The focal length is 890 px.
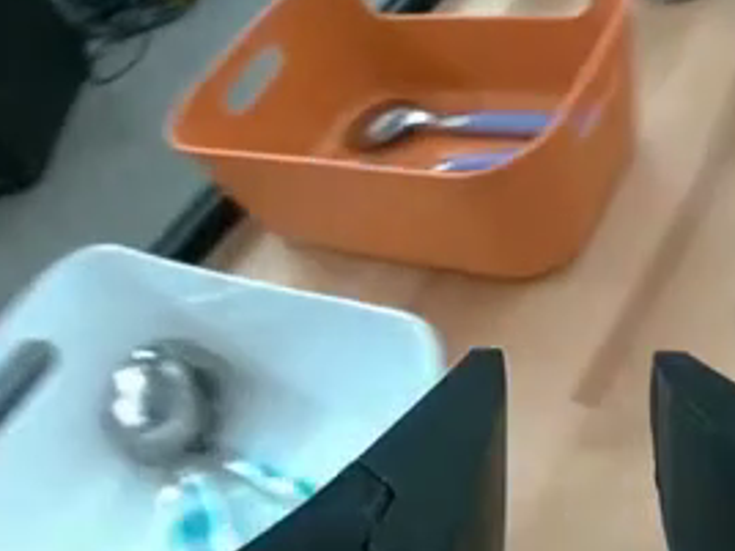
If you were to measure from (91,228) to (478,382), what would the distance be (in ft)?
7.245

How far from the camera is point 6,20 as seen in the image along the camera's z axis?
2.466 metres

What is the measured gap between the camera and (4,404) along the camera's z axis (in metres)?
0.375

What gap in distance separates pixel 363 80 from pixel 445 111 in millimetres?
54

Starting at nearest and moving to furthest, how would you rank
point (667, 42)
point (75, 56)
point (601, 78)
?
1. point (601, 78)
2. point (667, 42)
3. point (75, 56)

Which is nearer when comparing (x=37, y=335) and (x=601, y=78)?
(x=601, y=78)

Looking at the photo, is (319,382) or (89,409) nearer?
(319,382)

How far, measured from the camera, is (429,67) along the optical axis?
481 mm

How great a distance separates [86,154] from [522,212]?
7.445ft

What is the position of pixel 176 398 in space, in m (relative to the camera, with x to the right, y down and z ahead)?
(-0.076, 0.050, 0.382)

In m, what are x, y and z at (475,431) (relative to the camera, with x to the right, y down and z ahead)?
(0.010, 0.014, 0.081)

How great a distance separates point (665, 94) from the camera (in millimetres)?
426

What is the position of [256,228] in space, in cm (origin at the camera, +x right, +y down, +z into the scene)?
(-5.7, -2.5, 48.6)

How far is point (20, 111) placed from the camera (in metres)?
2.432

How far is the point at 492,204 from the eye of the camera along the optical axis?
334 millimetres

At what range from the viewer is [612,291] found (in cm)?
36.0

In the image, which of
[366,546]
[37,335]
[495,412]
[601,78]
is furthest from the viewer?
[37,335]

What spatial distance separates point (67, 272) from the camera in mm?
381

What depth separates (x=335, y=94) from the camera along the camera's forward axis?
50.2 cm

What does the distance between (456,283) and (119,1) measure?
288.2cm

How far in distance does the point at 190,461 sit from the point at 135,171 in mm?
2018

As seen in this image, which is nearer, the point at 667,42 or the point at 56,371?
the point at 56,371

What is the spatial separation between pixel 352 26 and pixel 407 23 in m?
0.033
